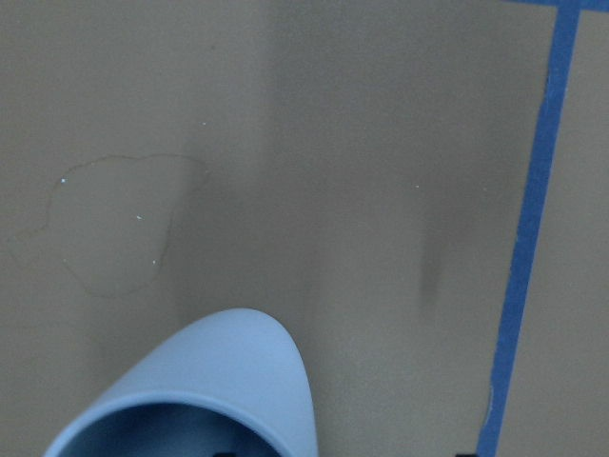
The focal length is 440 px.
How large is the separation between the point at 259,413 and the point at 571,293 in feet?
0.543

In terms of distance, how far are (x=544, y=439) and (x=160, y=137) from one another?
242mm

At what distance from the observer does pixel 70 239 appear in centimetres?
21.5

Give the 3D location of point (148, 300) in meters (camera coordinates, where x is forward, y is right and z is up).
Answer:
(0.218, -0.077, -0.037)

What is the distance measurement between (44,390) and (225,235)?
12.7 centimetres

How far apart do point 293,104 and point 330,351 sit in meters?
0.122

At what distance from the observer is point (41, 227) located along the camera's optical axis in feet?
0.704

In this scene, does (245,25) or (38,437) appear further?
(38,437)

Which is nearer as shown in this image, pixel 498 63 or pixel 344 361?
pixel 498 63

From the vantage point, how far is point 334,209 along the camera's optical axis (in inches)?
8.23

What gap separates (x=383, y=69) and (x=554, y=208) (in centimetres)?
10.3

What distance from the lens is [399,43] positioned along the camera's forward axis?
19.8cm

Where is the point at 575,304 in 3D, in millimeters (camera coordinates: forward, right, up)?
(212, 131, -37)

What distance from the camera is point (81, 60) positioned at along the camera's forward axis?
20.3cm

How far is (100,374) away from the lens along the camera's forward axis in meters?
0.225

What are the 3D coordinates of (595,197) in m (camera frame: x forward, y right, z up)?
(0.204, 0.136, 0.014)

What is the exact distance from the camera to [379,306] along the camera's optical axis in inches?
8.47

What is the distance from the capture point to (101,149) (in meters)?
0.208

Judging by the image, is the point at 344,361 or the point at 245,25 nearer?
the point at 245,25

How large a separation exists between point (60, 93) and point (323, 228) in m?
0.139

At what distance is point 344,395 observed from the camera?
222mm
